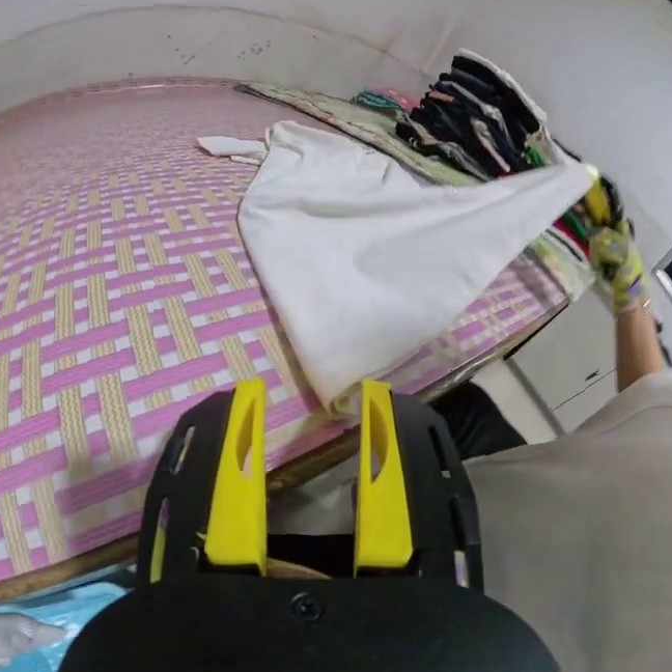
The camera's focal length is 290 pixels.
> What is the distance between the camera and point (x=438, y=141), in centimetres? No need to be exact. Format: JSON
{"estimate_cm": 88}
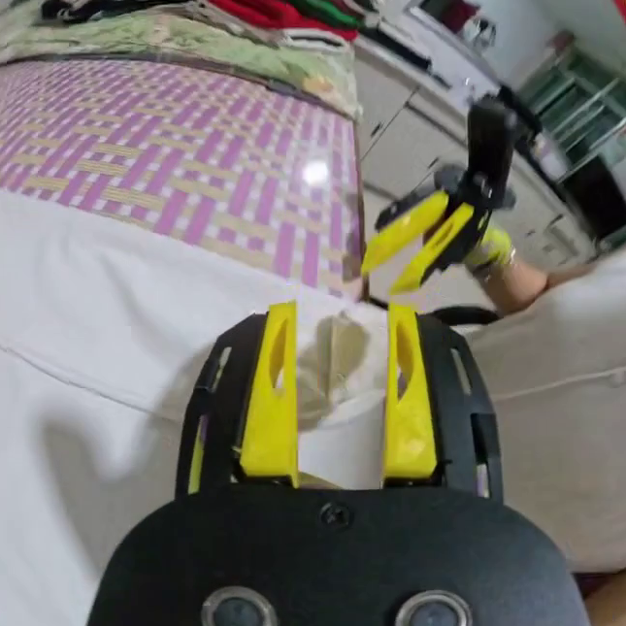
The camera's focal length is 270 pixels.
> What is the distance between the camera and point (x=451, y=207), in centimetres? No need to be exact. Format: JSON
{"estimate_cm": 24}
